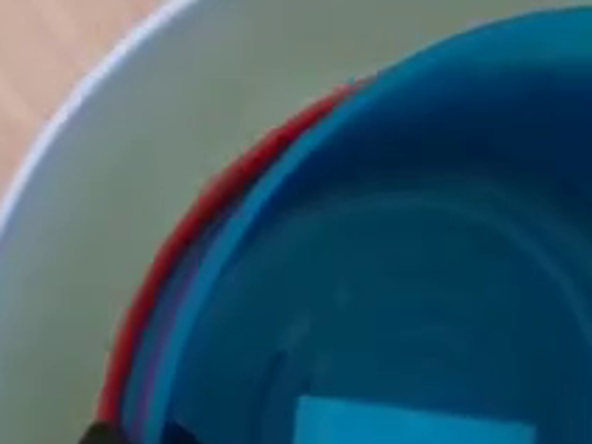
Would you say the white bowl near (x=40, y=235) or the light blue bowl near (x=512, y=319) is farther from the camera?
the light blue bowl
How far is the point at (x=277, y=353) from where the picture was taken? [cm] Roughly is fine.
approx. 14 cm
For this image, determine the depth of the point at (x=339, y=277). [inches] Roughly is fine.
approx. 5 in
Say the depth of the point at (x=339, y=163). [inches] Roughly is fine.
approx. 5 in
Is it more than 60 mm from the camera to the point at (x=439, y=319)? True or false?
true
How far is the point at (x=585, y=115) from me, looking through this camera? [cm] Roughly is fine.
approx. 14 cm
